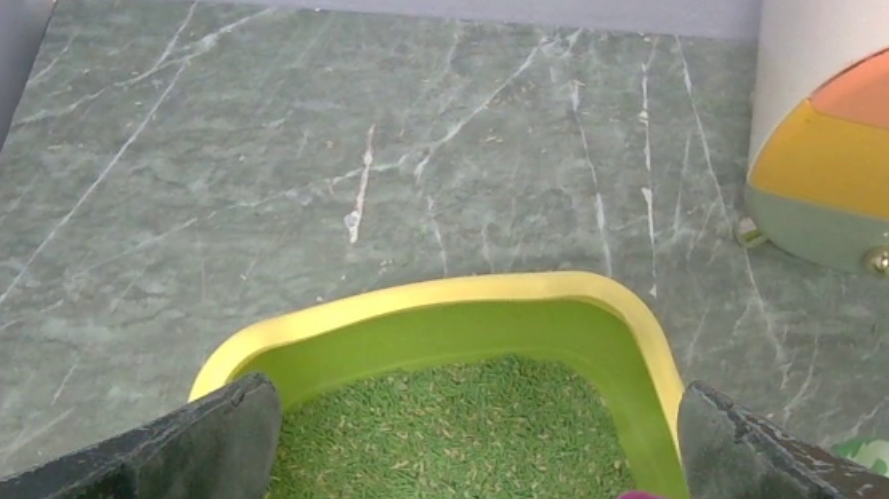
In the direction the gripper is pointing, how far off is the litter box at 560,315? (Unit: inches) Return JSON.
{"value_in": 6.4}

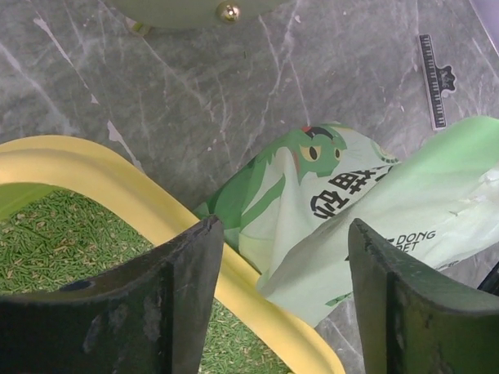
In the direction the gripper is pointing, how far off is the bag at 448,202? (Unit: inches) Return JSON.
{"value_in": 1.2}

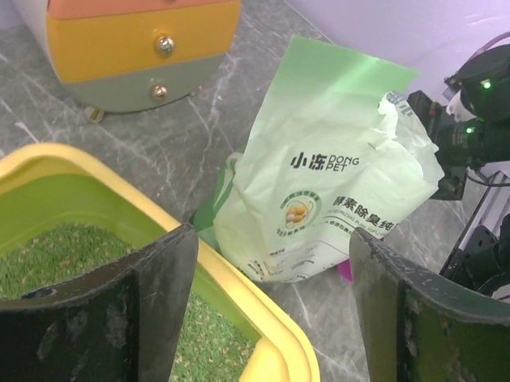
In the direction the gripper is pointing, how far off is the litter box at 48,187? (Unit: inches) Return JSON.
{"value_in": 4.6}

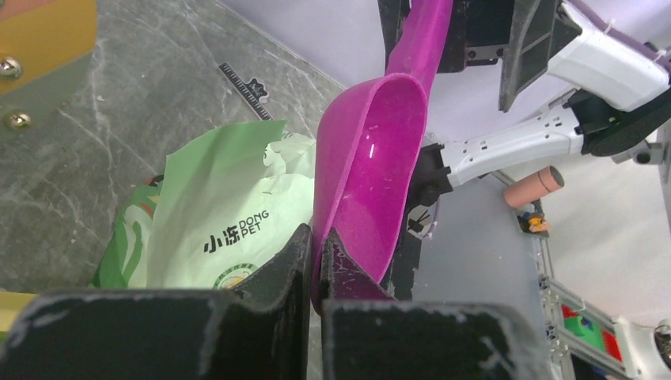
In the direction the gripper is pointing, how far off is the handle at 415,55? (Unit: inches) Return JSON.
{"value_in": 3.6}

